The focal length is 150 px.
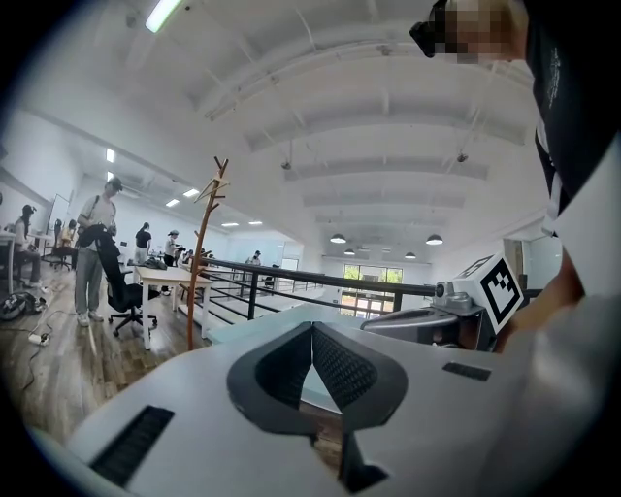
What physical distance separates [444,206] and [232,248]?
7792mm

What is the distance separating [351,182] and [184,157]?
4108 millimetres

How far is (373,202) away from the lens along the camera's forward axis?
4.56 m

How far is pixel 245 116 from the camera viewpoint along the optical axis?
213.7 cm

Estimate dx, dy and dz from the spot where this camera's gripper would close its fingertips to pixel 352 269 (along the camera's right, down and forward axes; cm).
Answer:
(185.9, 89.2, 615.7)

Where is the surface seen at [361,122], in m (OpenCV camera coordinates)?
(0.906, -2.215, 2.052)

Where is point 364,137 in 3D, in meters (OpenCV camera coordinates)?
(1.128, -2.307, 2.534)

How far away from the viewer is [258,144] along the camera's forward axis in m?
2.86

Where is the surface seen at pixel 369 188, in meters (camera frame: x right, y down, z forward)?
(1.844, -1.850, 4.228)

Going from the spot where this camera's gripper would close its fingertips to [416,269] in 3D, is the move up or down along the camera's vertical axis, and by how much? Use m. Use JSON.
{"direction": "down", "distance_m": 0.886}

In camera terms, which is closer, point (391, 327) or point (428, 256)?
point (391, 327)

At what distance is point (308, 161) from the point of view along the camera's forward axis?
3577 millimetres

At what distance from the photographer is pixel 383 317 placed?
0.17 metres

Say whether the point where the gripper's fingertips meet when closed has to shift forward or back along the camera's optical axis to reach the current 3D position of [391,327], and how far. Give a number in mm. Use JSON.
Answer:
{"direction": "forward", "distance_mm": 25}

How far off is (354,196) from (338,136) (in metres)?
2.42

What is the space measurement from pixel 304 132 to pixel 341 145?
0.90 m

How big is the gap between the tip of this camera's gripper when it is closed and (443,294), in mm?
171

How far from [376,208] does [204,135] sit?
5.30 meters

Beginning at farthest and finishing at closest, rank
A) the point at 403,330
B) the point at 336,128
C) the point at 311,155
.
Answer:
the point at 311,155 > the point at 336,128 > the point at 403,330

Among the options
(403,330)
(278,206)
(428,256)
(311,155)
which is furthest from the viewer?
(428,256)

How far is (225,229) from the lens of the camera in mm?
5517

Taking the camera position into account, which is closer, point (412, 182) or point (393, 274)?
point (412, 182)

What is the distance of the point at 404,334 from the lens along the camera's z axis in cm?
12.4

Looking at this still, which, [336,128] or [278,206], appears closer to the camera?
[336,128]

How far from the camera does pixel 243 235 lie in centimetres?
570.2

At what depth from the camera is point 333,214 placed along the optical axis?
19.484 feet

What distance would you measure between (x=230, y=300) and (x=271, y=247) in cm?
275.2
